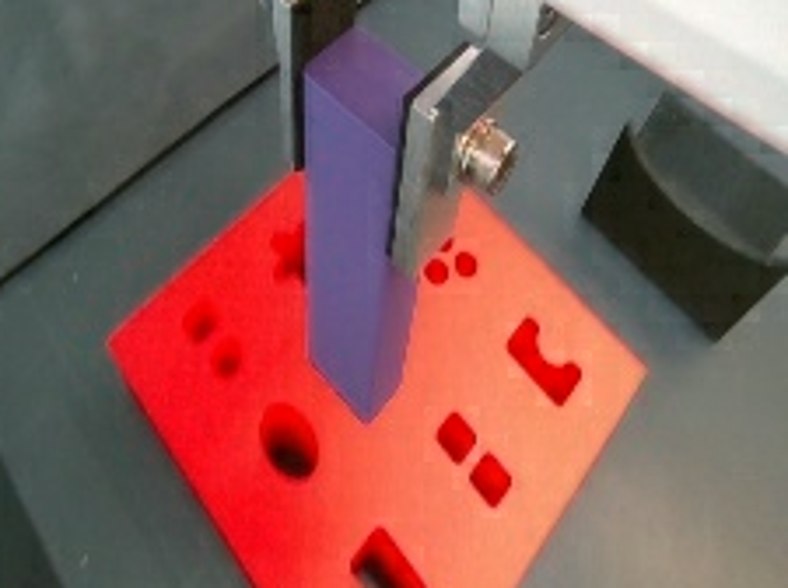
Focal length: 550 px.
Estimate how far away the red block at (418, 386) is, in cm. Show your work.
Real size: about 22.8 cm
Endpoints: (238, 561), (542, 266)
Apparent size = sqrt((542 - 238)^2 + (561 - 266)^2) = 424 px
Distance from the camera = focal length * real size / apparent size = 550 * 22.8 / 424 = 29.6 cm
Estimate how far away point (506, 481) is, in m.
0.302
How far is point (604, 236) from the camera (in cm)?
42.8
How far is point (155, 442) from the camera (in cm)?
34.8
